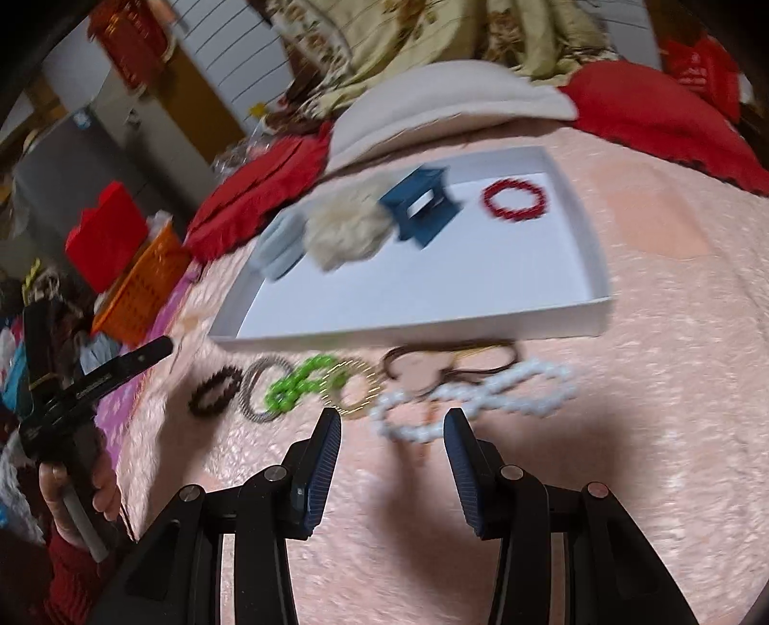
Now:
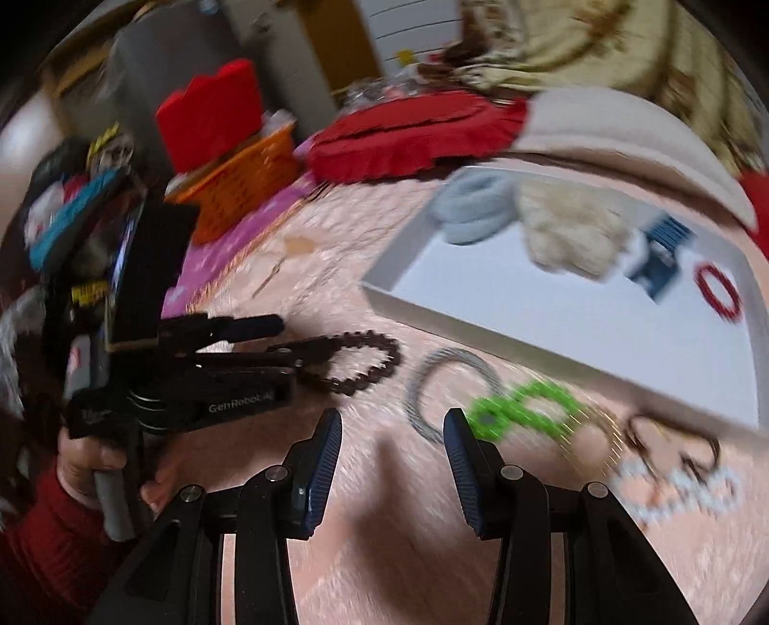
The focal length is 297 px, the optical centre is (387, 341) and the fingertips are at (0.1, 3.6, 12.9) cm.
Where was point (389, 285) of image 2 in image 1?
[234, 331]
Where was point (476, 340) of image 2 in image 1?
[280, 345]
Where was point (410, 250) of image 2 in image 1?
[246, 299]
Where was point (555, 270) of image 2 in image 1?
[334, 268]
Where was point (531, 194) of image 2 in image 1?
[316, 215]
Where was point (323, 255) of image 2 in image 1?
[203, 325]
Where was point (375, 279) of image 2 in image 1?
[219, 331]
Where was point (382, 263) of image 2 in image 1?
[219, 319]
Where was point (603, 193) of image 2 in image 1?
[369, 182]
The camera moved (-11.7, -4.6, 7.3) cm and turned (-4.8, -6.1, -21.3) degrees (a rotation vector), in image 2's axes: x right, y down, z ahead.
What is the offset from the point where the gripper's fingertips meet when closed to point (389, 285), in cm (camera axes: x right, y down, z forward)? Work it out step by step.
Match in image 1: (234, 331)
Lens distortion: too large to triangulate
Depth by eye ≈ 22.7 cm
Right of the camera = (x - centre x) * depth / focal length = (389 - 387) * 22.7 / 297 = 0.2 cm
Down from the camera = (y - centre y) * depth / focal length = (285 - 341) * 22.7 / 297 = -4.3 cm
From the fingertips = (right, down, depth) - fingertips = (0.2, -4.3, 22.7) - (0.1, 3.6, 12.9) = (0.1, -7.9, 9.8) cm
Between the fingers? no
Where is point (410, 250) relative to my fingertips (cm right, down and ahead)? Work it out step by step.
Match in image 1: (246, 299)
Lens distortion: too large to triangulate
Depth by eye ≈ 23.9 cm
Right of the camera ≈ 1.9 cm
Down from the camera ≈ -7.6 cm
From the fingertips = (right, down, depth) - fingertips = (1.9, -7.6, 23.9) - (0.1, 3.6, 12.9) = (1.8, -11.2, 11.0) cm
Between the fingers? no
